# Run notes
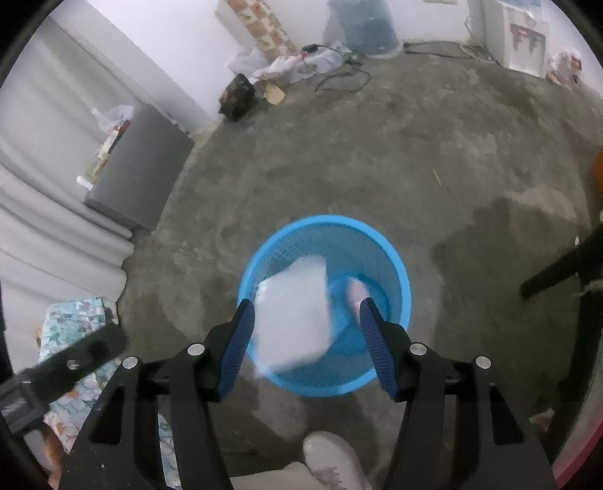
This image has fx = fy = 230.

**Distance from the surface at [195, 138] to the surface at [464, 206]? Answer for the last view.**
134.8 cm

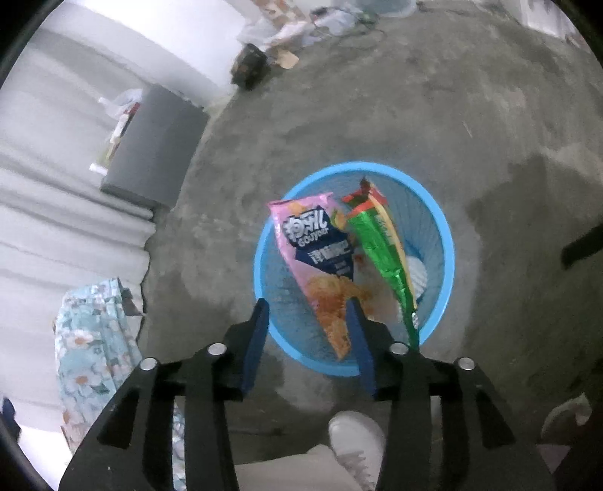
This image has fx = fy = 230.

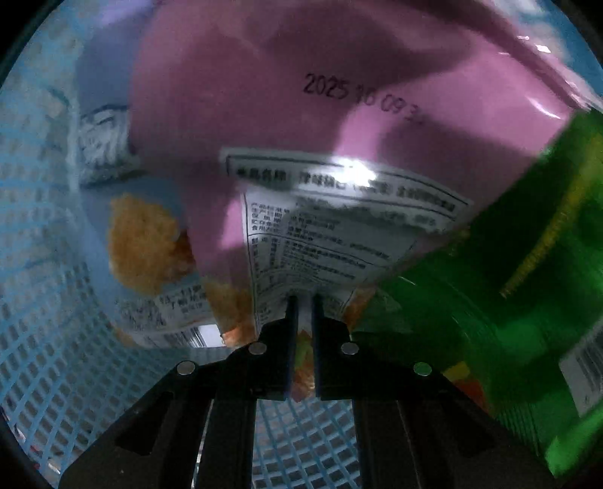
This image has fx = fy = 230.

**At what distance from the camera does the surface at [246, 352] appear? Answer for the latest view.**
7.3 cm from the camera.

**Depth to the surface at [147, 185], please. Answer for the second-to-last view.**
Somewhere near 83.8 cm.

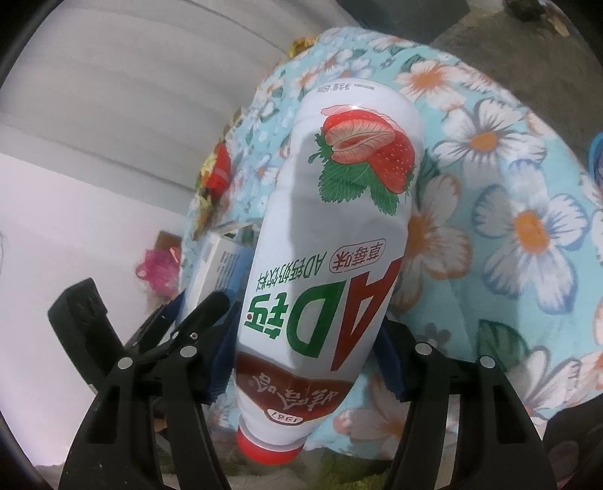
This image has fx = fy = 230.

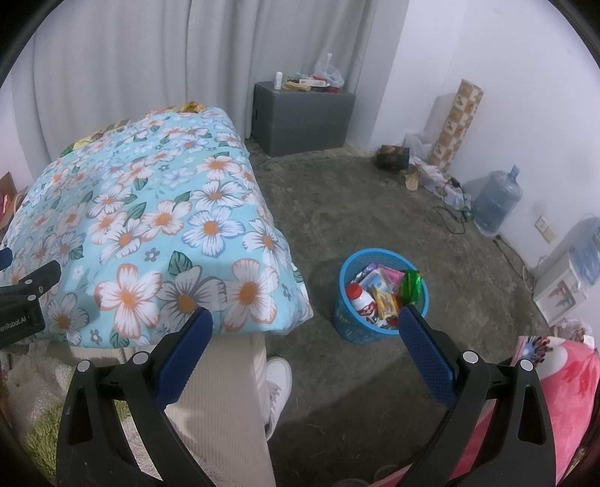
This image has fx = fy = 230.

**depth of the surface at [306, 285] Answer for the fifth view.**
Depth: 73.6 cm.

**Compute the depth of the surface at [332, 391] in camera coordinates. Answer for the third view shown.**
6.2 cm.

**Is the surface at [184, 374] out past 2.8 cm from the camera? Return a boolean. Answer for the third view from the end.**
True

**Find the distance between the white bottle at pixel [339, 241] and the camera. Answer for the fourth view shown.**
Its depth is about 7.8 cm.

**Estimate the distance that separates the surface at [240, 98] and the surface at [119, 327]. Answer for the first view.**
Best guess: 135.6 cm.

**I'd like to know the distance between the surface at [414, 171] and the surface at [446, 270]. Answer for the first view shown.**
Estimated: 26.1 cm.

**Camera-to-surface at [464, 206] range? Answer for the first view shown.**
It's about 43.1 cm away.

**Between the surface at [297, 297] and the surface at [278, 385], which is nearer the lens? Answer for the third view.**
The surface at [278, 385], by the look of it.

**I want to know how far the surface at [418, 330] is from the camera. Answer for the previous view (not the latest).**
The depth is 12.5 cm.

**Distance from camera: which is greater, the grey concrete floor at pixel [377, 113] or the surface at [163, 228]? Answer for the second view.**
The surface at [163, 228] is the more distant one.

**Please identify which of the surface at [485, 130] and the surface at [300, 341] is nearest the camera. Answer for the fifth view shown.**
Looks like the surface at [300, 341].

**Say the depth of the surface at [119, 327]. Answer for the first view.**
That's 88.5 cm.

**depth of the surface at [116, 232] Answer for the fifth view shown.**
Maybe 17.6 cm.

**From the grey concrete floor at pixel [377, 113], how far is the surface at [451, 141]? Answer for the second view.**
approx 20.2 cm

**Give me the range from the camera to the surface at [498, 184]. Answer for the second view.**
The depth is 30.2 cm.

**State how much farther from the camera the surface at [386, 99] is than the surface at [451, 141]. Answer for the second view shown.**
Roughly 10.2 cm farther from the camera.

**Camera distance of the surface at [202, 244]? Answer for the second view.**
Roughly 74.8 cm from the viewpoint.

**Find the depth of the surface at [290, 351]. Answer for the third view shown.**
7.7 cm.

